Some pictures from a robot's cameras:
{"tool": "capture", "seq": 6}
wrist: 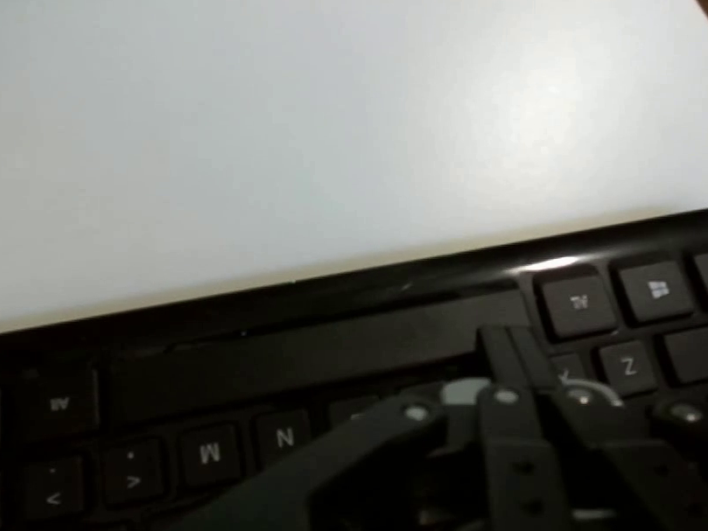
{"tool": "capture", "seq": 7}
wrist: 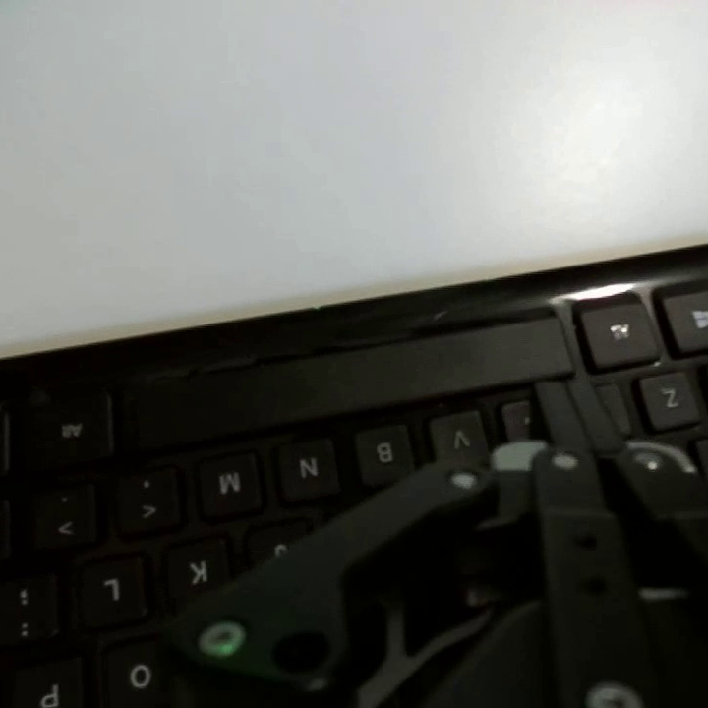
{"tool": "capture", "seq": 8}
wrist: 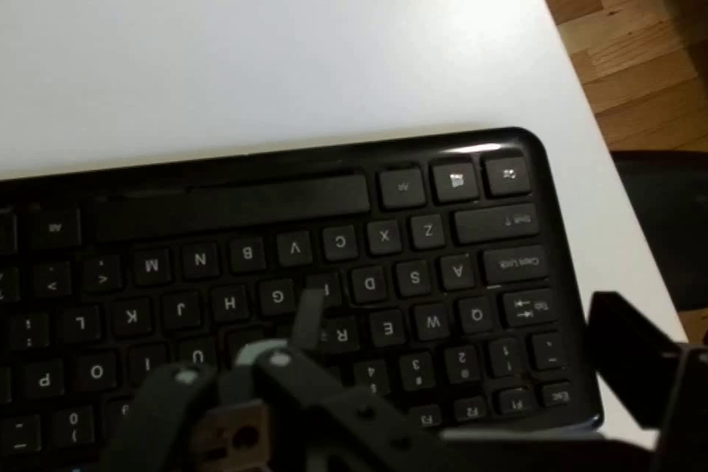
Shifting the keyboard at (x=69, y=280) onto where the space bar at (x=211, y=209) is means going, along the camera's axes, 52 mm to the right, 28 mm up and 10 mm forward.
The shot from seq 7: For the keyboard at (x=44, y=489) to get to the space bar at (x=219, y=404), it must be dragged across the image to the right.
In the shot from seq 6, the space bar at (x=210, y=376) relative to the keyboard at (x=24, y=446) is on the right.
